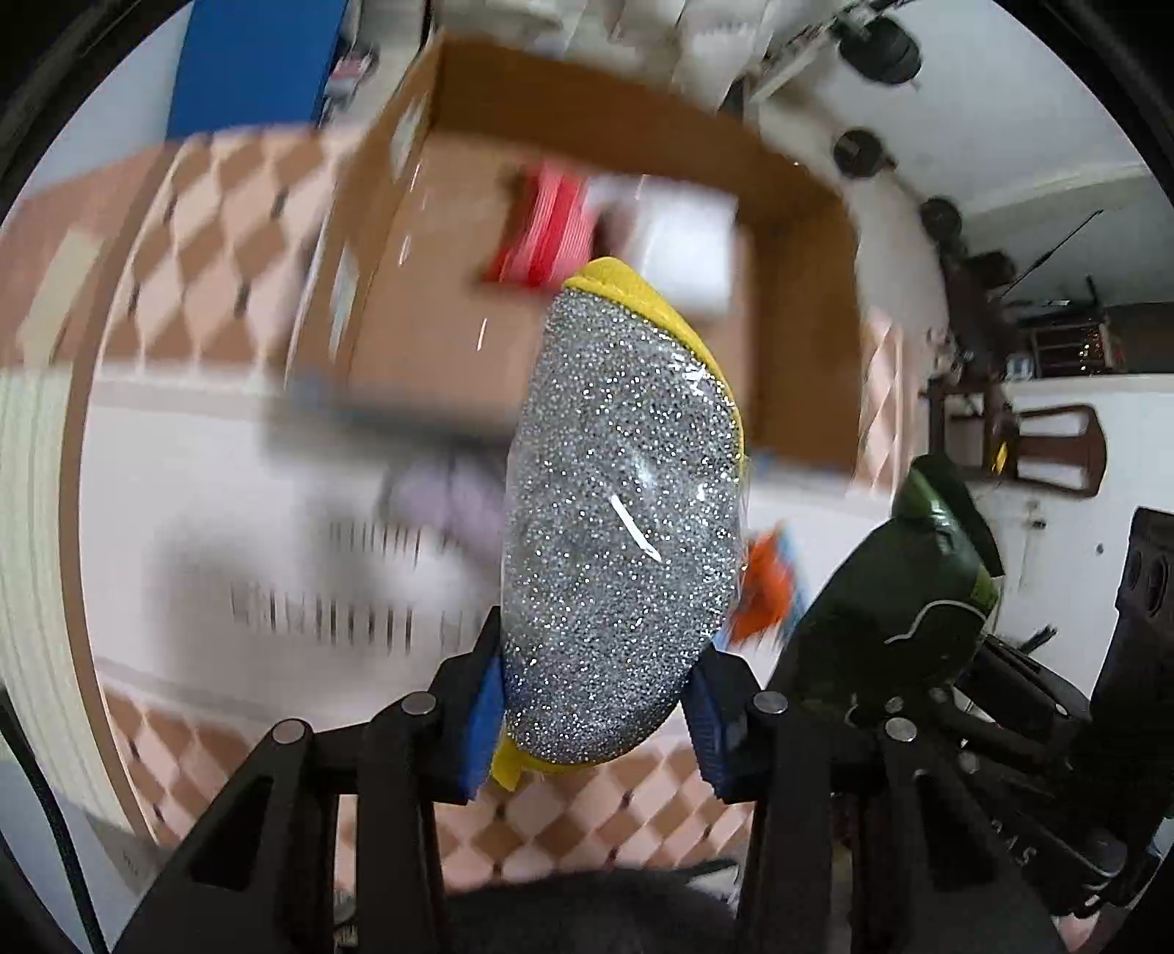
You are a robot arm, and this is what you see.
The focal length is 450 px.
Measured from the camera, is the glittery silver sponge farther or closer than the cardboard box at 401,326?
Closer.
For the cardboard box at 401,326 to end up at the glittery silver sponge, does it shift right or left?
Right.
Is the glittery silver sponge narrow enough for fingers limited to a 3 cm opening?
No.
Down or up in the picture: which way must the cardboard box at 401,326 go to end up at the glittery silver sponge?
Down.
